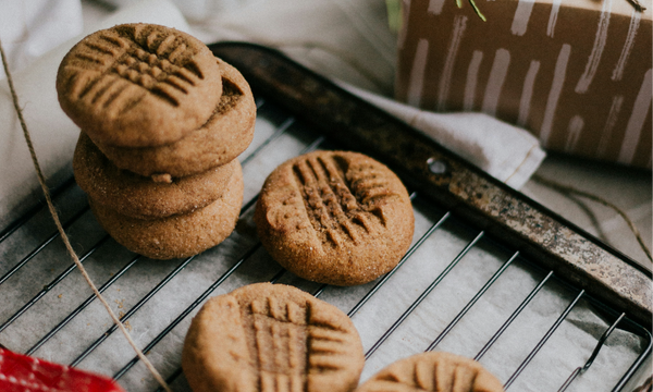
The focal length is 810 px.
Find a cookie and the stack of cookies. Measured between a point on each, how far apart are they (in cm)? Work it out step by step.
Cookie: pixel (200, 141), depth ≈ 25.7 cm
Stack of cookies: pixel (157, 137), depth ≈ 24.6 cm
Gap across the image ≈ 1.2 cm
Depth gap = 25.7 - 24.6 = 1.1 cm
Total distance = sqrt(gap across the image^2 + depth gap^2) = sqrt(1.2^2 + 1.1^2) = 1.6 cm
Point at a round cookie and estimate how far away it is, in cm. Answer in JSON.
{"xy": [139, 85], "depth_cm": 25.3}
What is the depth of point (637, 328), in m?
0.30
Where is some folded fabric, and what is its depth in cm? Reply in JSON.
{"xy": [472, 138], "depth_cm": 34.7}
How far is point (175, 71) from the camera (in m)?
0.26
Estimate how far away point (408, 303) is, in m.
0.31
